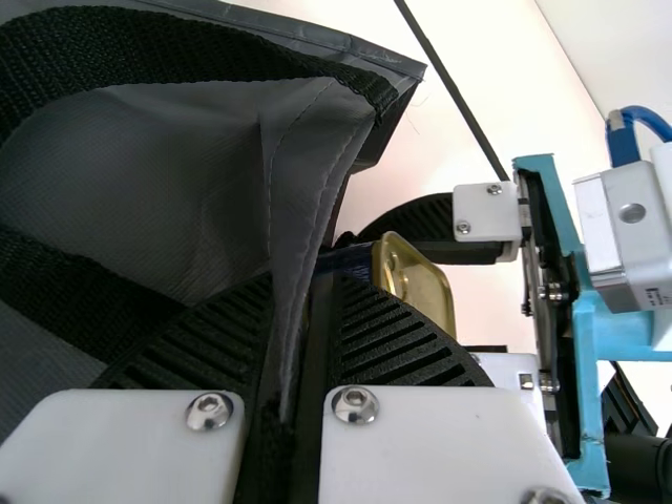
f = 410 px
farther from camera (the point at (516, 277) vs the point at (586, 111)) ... The point at (586, 111).
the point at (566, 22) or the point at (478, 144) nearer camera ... The point at (478, 144).
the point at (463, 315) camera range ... 0.389 metres.
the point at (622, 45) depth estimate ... 0.570 metres.
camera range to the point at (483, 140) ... 0.466 metres.
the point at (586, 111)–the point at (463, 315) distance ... 0.425 metres.
